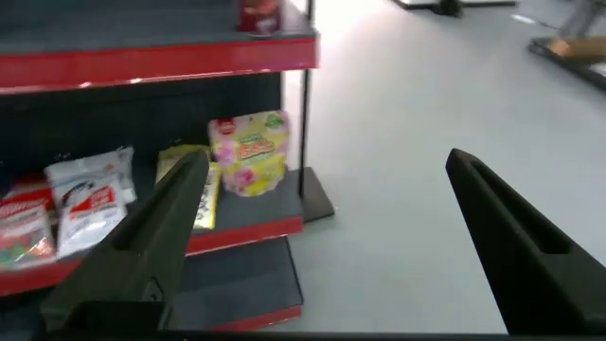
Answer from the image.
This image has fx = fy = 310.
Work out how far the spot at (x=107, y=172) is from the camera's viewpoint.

Roughly 0.73 m

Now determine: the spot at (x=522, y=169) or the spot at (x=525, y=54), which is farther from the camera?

The spot at (x=525, y=54)

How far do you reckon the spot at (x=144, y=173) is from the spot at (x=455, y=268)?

Roughly 1.14 m

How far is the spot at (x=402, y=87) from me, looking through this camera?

Roughly 2.06 m

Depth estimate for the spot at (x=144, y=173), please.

Roughly 0.80 m

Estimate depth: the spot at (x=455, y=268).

Roughly 1.22 m

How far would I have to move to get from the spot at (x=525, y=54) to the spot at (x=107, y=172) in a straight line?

Roughly 3.07 m

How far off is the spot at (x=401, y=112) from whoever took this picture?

Roughly 1.89 m

